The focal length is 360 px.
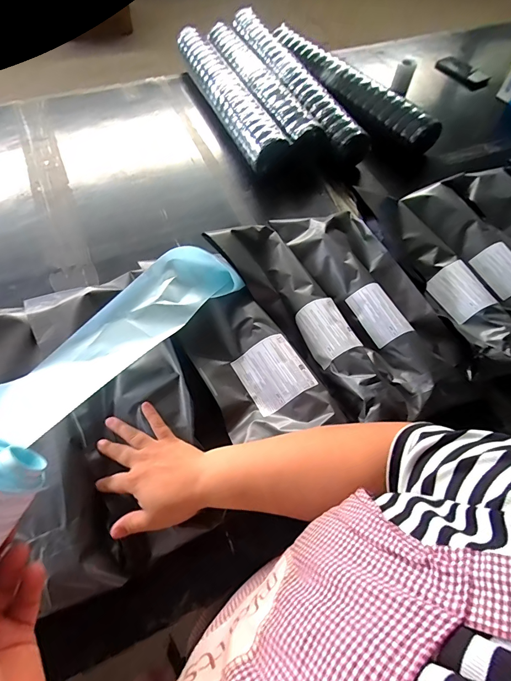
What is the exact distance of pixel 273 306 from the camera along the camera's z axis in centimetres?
60.1

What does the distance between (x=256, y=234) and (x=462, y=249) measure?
0.453 m

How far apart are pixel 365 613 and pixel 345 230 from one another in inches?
25.24

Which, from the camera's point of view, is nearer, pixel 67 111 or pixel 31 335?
pixel 31 335

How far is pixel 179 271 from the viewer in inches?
22.24

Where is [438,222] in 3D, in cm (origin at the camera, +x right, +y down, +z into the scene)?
(39.6, -25.4, 78.3)

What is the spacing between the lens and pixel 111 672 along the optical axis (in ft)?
2.006

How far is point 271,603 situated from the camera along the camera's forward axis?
257mm

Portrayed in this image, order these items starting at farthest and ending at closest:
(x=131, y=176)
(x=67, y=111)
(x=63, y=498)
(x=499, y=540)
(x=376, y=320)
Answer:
(x=67, y=111)
(x=131, y=176)
(x=376, y=320)
(x=63, y=498)
(x=499, y=540)

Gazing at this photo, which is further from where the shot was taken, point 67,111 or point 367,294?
point 67,111

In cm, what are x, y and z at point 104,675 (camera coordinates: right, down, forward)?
(-25.1, 55.7, 60.3)

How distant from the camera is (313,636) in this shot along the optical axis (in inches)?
8.34

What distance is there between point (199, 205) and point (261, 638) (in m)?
0.732

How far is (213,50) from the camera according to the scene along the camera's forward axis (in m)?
1.009

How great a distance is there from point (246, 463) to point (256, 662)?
18.1 centimetres

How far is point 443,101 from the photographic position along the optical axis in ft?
4.564

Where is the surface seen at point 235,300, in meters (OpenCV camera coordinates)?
(-0.033, -0.065, 0.587)

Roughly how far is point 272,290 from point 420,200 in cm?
44.2

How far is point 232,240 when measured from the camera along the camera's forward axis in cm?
60.3

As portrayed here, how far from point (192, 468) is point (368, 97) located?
1037 mm

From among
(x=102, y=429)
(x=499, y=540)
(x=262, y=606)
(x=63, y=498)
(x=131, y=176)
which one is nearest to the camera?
(x=499, y=540)

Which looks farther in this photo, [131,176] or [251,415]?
[131,176]

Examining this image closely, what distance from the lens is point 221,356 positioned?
56.2cm
